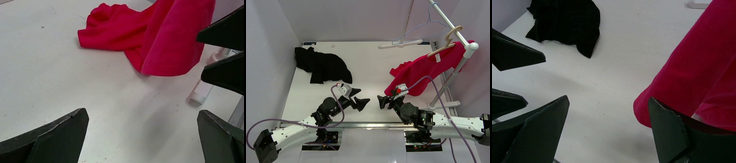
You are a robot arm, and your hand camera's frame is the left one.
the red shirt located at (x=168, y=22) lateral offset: right by 2.9 cm
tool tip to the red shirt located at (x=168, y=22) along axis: 15.0 cm
